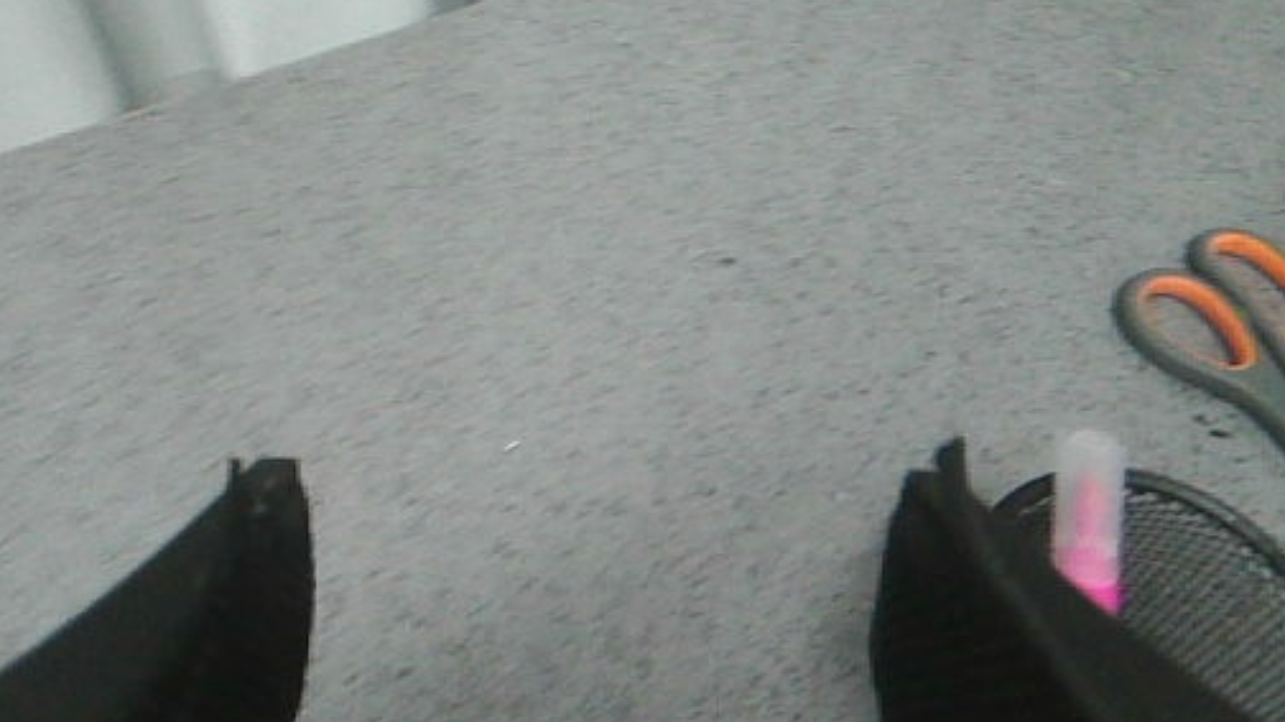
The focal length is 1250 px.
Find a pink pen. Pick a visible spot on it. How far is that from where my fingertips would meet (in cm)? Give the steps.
Where the fingertips would meet: at (604, 554), depth: about 11.6 cm
Pink pen: at (1084, 539), depth: about 29.8 cm
Ahead = object depth - fingertip depth = 29.8 - 11.6 = 18.2 cm
Right of the fingertips: about 11.2 cm
Down from the fingertips: about 4.8 cm
Distance = sqrt(ahead^2 + right^2 + down^2) = sqrt(18.2^2 + 11.2^2 + 4.8^2) = 21.9 cm
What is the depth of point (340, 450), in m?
0.41
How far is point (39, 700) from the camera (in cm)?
7.3
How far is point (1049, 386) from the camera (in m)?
0.44
